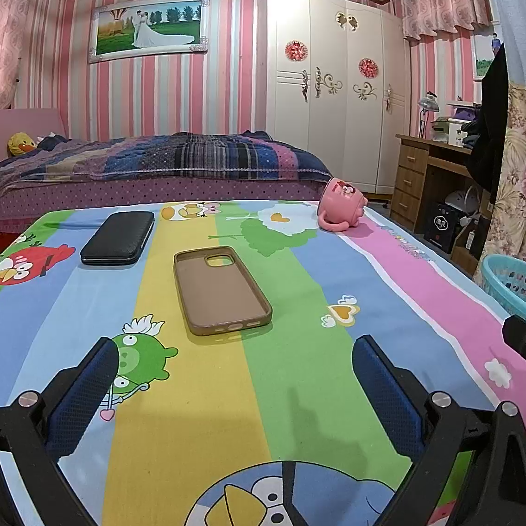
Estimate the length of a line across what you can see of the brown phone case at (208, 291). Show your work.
Real span ≈ 7.9 cm
Edge pixels: (179, 297), (255, 282)
Span in pixels = √((255 - 179)² + (297 - 282)²) = 77 px
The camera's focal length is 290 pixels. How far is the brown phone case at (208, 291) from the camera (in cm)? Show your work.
Depth = focal length · real span / span in pixels = 290 · 7.9 / 77 = 29.8 cm
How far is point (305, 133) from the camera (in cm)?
238.8
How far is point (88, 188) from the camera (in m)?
1.114
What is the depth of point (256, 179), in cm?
116.5
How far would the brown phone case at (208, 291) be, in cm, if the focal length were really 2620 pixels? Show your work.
Depth = focal length · real span / span in pixels = 2620 · 7.9 / 77 = 268.8 cm
